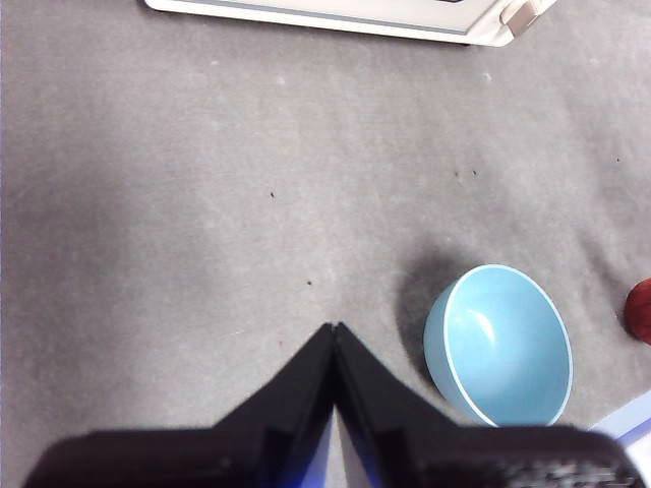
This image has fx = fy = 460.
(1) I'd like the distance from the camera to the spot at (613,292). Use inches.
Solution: That's 19.3 in.
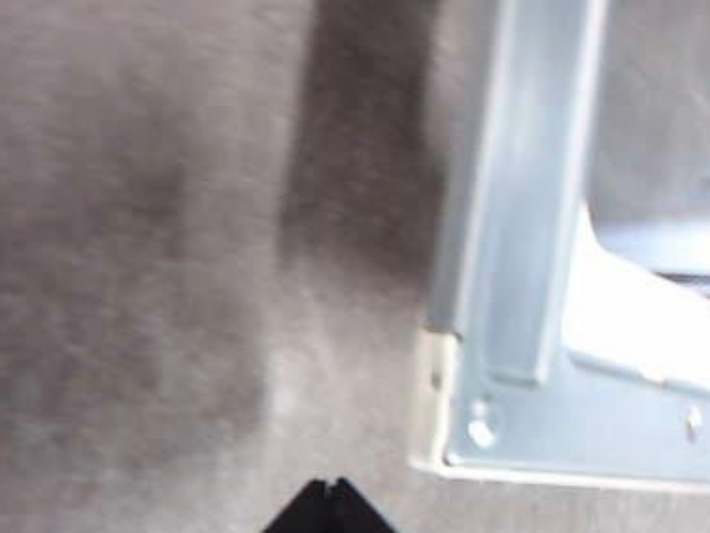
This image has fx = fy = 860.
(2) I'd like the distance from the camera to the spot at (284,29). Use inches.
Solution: That's 6.0 in.
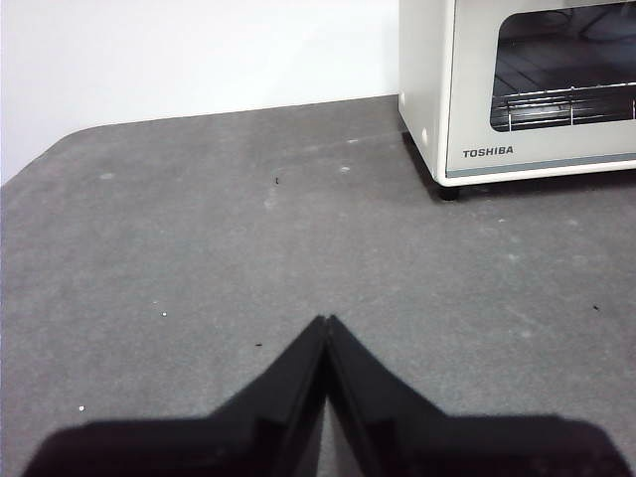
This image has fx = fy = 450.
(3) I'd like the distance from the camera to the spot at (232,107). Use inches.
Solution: That's 27.6 in.
